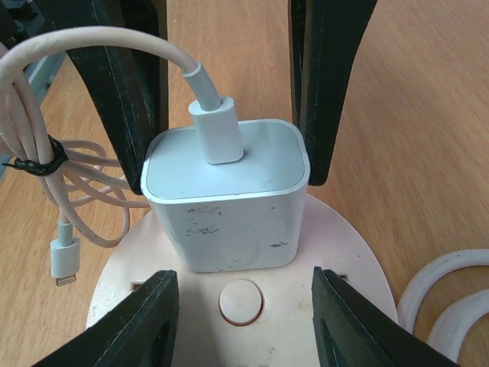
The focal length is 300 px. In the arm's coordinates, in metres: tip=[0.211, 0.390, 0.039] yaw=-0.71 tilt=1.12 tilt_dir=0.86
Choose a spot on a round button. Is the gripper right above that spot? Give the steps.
Round button: pixel (240, 300)
Where the gripper would land: (244, 294)
Gap right in the picture ≈ -0.001 m
Gap up in the picture ≈ -0.002 m
Picture right, in the arm's axes = (cos(yaw), sin(yaw)) = (cos(-0.71), sin(-0.71)) = (0.758, -0.652)
Picture up, in the arm's axes = (-sin(yaw), cos(yaw)) = (0.652, 0.758)
Move = gap right × picture right + gap up × picture up = -0.001 × (0.758, -0.652) + (-0.002) × (0.652, 0.758) = (-0.002, -0.001) m
Goal = tip + move = (0.211, 0.390) + (-0.002, -0.001) = (0.209, 0.389) m
Distance to move = √((-0.002)² + (-0.001)²) = 0.002 m
Lined up (within 0.02 m)? 0.002 < 0.02, so yes
